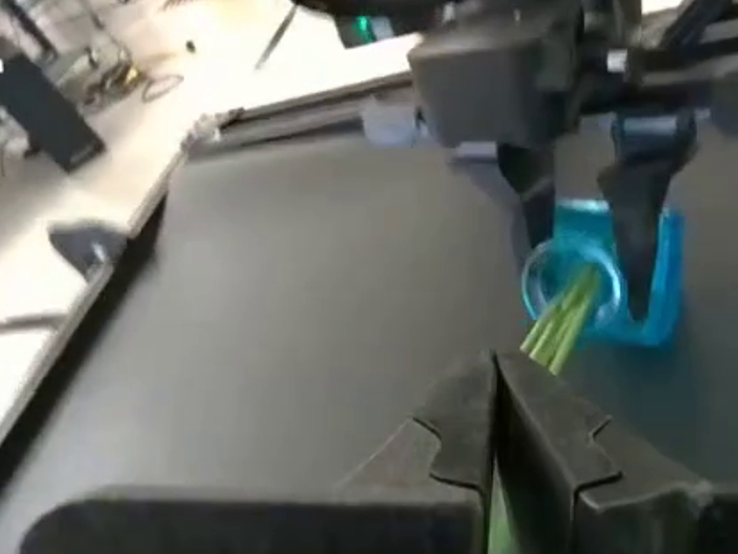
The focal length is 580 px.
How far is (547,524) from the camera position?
0.069m

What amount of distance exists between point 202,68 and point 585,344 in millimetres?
3738

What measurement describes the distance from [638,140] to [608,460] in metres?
0.169

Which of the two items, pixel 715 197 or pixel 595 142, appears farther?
pixel 595 142

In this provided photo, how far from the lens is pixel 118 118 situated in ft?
11.827

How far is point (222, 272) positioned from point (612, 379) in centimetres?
34.2

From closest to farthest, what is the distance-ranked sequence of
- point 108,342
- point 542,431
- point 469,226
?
point 542,431
point 469,226
point 108,342

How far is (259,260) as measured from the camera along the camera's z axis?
0.511m

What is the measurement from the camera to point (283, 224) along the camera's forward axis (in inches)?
20.92

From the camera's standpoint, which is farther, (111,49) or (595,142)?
(111,49)

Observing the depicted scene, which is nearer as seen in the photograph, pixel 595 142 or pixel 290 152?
pixel 595 142

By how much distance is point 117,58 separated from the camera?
4.077 metres

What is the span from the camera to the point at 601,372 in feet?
1.015

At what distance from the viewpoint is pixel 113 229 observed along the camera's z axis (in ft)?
1.902

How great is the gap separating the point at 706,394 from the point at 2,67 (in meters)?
3.474

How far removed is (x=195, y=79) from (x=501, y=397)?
382.0 cm

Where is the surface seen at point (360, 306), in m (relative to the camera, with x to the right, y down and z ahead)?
(-0.005, 0.021, 0.422)

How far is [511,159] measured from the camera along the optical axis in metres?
0.226

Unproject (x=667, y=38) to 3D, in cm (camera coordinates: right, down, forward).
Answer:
(25.0, -20.1, 45.6)

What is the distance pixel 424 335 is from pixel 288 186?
0.253 metres

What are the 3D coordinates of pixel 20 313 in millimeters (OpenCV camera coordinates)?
(-1405, 149, 2550)

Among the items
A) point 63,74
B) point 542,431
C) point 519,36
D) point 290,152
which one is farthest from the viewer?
point 63,74

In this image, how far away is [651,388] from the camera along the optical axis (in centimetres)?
29.1
